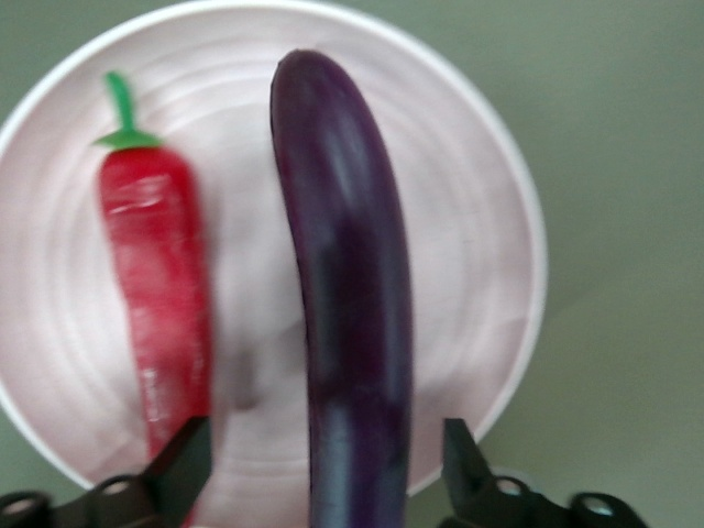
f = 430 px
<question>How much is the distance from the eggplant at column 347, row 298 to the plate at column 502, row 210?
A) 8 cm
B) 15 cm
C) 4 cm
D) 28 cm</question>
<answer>A) 8 cm</answer>
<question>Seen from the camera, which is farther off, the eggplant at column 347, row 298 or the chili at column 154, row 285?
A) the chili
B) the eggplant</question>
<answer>A) the chili</answer>
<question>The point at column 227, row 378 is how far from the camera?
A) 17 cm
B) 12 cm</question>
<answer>A) 17 cm</answer>
